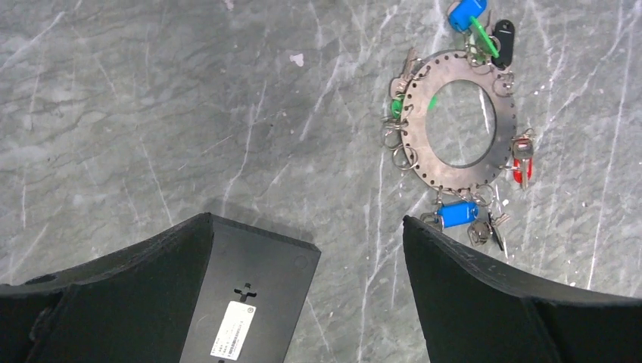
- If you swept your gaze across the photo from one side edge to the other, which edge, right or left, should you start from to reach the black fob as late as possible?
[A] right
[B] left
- [B] left
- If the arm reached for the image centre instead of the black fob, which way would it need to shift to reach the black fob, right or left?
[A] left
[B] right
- [B] right
